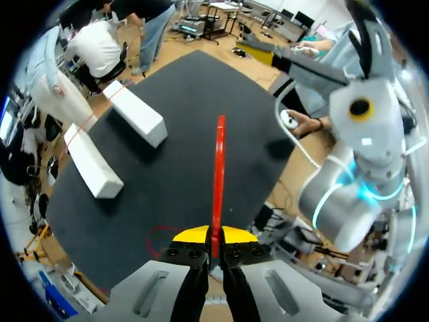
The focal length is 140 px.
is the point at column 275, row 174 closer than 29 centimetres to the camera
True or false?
false

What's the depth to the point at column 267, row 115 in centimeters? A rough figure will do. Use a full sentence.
In this image, the depth of the point at column 267, row 115 is roughly 54 centimetres.

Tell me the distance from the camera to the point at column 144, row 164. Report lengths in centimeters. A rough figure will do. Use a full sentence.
In camera coordinates, the point at column 144, row 164 has a depth of 40 centimetres.

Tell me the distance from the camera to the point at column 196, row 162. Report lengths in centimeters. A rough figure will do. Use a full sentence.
Relative to the camera, the point at column 196, row 162 sits at a depth of 44 centimetres.

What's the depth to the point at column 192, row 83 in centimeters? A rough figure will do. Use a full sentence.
Measured from the camera, the point at column 192, row 83 is 51 centimetres away.

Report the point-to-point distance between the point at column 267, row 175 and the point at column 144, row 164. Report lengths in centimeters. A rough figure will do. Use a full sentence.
The point at column 144, row 164 lies at a distance from the point at column 267, row 175 of about 41 centimetres.

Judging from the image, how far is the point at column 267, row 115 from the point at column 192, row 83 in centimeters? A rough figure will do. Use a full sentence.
The Euclidean distance from the point at column 267, row 115 to the point at column 192, row 83 measures 34 centimetres.

